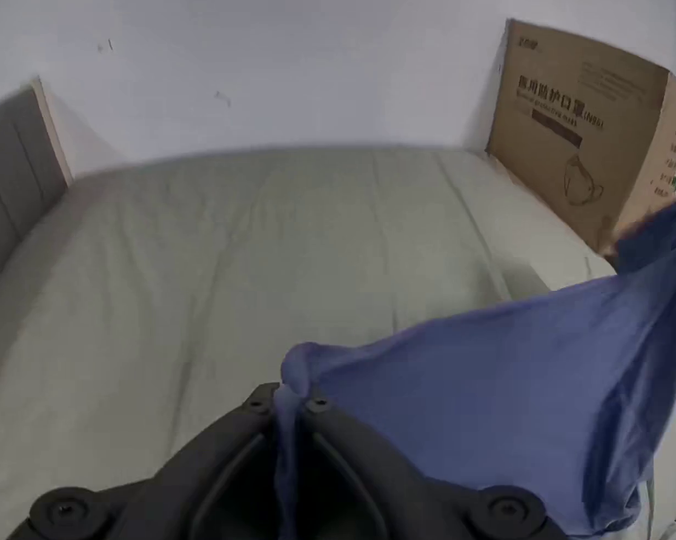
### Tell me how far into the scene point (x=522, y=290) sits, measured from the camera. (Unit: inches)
Point (x=522, y=290) sits about 20.3 in away.

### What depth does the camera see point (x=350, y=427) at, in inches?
It's roughly 3.3 in from the lens.

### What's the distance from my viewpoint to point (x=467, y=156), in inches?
Its depth is about 38.0 in.

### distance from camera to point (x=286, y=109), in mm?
Somewhere near 830 mm.

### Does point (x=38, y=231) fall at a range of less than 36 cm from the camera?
no

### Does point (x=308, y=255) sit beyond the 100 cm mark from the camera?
no

